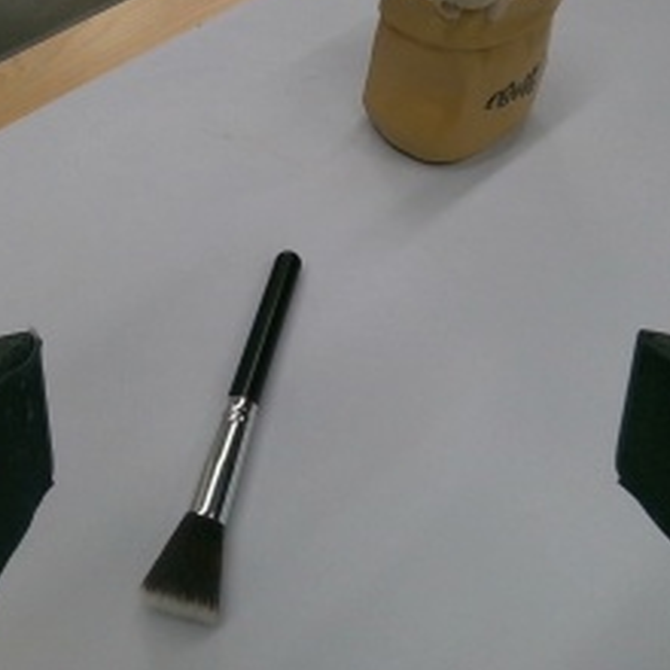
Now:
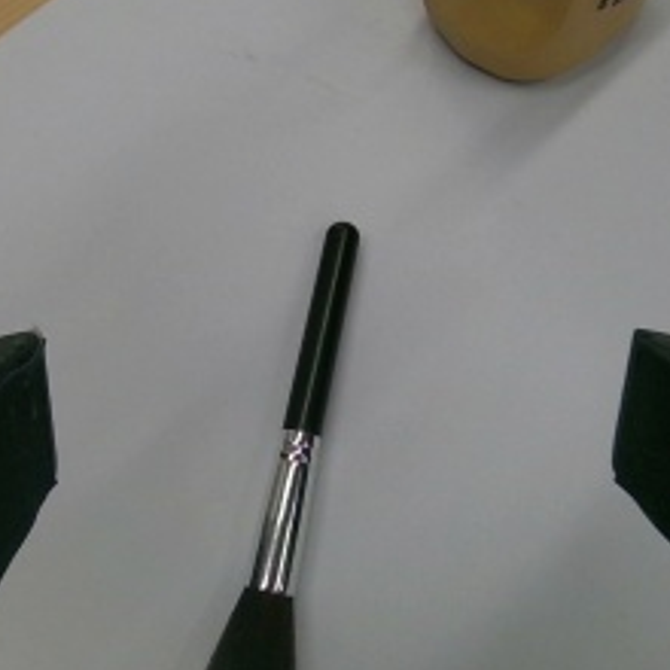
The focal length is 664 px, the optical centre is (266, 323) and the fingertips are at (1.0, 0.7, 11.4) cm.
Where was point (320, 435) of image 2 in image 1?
[258, 404]
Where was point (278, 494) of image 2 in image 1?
[219, 445]
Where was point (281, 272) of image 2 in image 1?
[237, 288]
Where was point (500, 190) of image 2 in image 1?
[416, 237]
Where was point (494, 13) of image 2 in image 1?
[411, 108]
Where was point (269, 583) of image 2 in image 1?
[205, 510]
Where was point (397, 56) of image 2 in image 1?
[342, 141]
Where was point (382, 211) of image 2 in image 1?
[321, 248]
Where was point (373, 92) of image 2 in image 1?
[321, 166]
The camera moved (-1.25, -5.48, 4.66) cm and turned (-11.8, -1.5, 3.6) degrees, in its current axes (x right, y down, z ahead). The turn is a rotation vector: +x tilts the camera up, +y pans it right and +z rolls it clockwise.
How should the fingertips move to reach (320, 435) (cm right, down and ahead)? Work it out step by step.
Same point in image 1: (258, 404)
Lens distortion: small
Corrected for the turn = (258, 404) rotated by (11.8, 1.5, -3.6) degrees = (276, 267)
Shift in y = 267 − 435 = -168 px
Pixels from centre = 267 − 323 = -56 px
Depth = (focal length × move down − pixels from centre × move ahead) ÷ shift = (664 × (-5.48) − (-56) × 4.66) ÷ (-168) = (-3638.72 − (-260.96)) ÷ (-168) = -3377.76 ÷ (-168) = 20.1 cm
Right of the camera = (x − centre x) × depth ÷ focal length = (320 − 266) × 20.1 ÷ 664 = 1.6 cm
Down from the camera = (y − centre y) × depth ÷ focal length = (435 − 323) × 20.1 ÷ 664 = 3.4 cm
Offset = (right, down, depth) − fingertips = (1.6, 3.4, 20.1) − (1.0, 0.7, 11.4) = (0.6, 2.7, 8.7) cm
Between the fingers? no
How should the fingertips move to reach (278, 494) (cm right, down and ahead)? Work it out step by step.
Same point in image 1: (219, 445)
Lens distortion: small
Corrected for the turn = (219, 445) rotated by (11.8, 1.5, -3.6) degrees = (240, 309)
Shift in y = 309 − 494 = -185 px
Pixels from centre = 309 − 323 = -14 px
Depth = (focal length × move down − pixels from centre × move ahead) ÷ shift = (664 × (-5.48) − (-14) × 4.66) ÷ (-185) = (-3638.72 − (-65.24)) ÷ (-185) = -3573.48 ÷ (-185) = 19.3 cm
Right of the camera = (x − centre x) × depth ÷ focal length = (278 − 266) × 19.3 ÷ 664 = 0.3 cm
Down from the camera = (y − centre y) × depth ÷ focal length = (494 − 323) × 19.3 ÷ 664 = 5.0 cm
Offset = (right, down, depth) − fingertips = (0.3, 5.0, 19.3) − (1.0, 0.7, 11.4) = (-0.7, 4.3, 7.9) cm
Between the fingers? no
